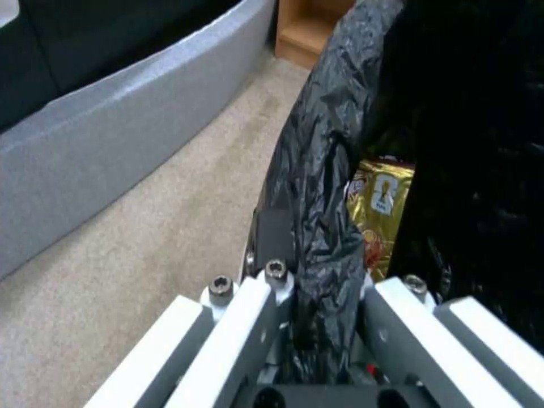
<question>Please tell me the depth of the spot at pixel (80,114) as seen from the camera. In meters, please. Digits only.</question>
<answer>0.458</answer>
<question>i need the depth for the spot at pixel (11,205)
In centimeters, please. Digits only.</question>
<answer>42.8</answer>
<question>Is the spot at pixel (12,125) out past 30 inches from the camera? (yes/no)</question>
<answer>No.</answer>
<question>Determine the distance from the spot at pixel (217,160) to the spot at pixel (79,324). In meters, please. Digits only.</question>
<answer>0.375</answer>
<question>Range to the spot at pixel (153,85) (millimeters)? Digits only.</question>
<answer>544</answer>
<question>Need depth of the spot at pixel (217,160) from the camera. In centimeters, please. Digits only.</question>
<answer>68.3</answer>
